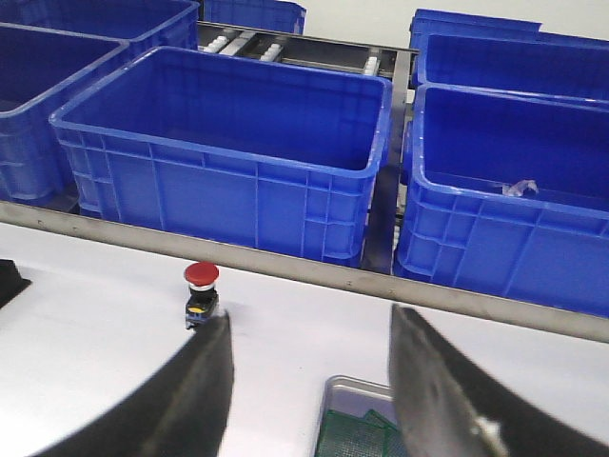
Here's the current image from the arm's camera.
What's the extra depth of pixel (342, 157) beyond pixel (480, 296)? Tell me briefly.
Looks like 0.267 meters.
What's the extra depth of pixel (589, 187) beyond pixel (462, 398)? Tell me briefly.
Looks like 0.718 meters.
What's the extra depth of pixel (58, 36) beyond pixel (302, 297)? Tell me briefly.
Looks like 0.250 meters.
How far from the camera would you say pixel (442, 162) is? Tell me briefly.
Close to 0.833 meters.
